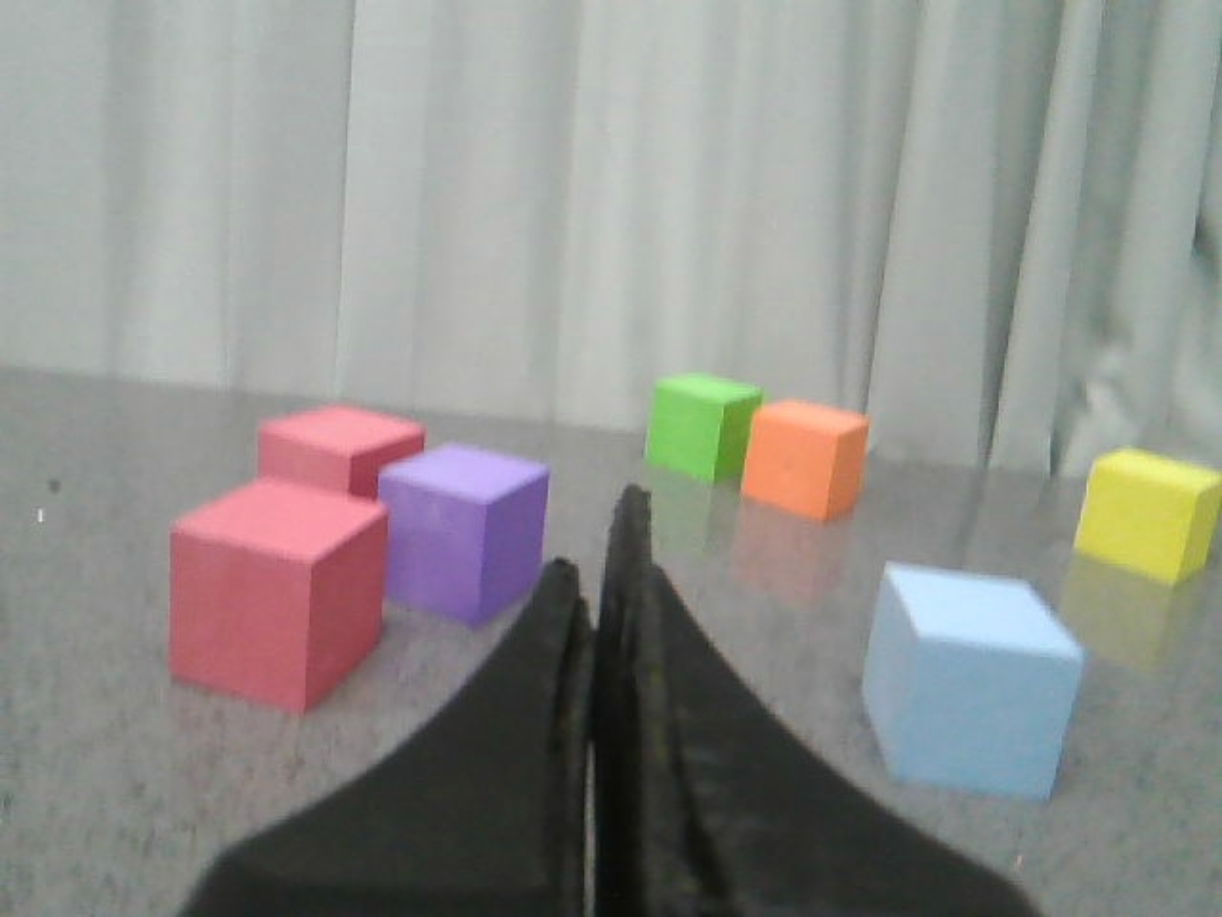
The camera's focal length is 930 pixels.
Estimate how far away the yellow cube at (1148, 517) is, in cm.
61.2
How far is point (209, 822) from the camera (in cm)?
29.0
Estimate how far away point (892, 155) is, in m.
0.746
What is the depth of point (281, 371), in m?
0.781
